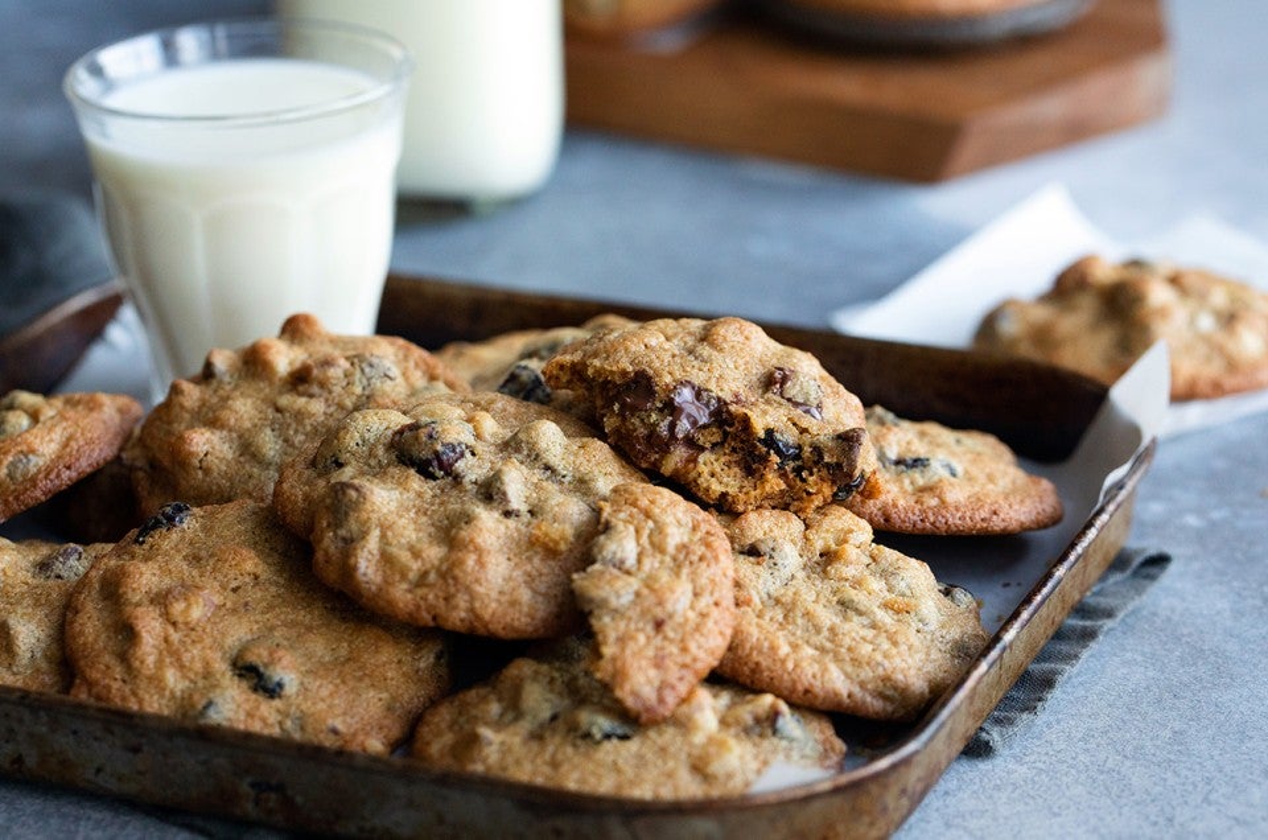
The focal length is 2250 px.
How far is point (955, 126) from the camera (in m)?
0.738
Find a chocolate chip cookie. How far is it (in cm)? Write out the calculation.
Pixel: (614, 745)
Opposite edges: (420, 725), (844, 749)
Size in pixels = sqrt((844 - 420)^2 + (749 - 725)^2) = 425 px
Real size ≈ 7.5 cm
Depth = focal length * real size / size in pixels = 2250 * 7.5 / 425 = 39.7 cm
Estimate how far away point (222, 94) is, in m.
0.568
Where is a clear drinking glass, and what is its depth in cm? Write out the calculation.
Pixel: (245, 176)
Opposite edges: (194, 371), (274, 20)
Size in pixels = sqrt((274 - 194)^2 + (371 - 20)^2) = 360 px
Real size ≈ 8.9 cm
Depth = focal length * real size / size in pixels = 2250 * 8.9 / 360 = 55.6 cm
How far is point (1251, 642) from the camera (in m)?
0.481
